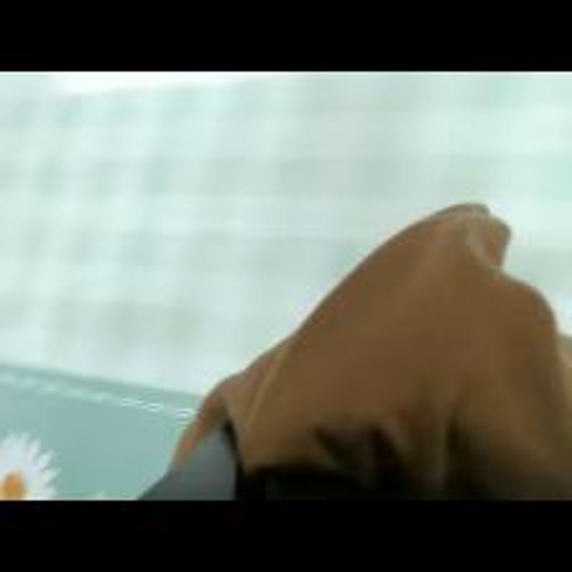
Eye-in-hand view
(1) Which is closest to the camera between the point at (x=491, y=215) and the point at (x=220, y=251)?
Solution: the point at (x=491, y=215)
(2) Can you tell how far the point at (x=261, y=300) is from the camera, in inches? A rough figure will do. Write numbers in words.
Solution: twenty-two inches
(3) Guess how far the point at (x=417, y=105) is from the lens. I need it in inches. A rough figure will do. Write numbers in words.
Solution: twenty-one inches
(4) How far is the point at (x=162, y=123) from me, looking through this camera, in inches? A rough figure will do. Write numbers in words.
Solution: twenty-five inches
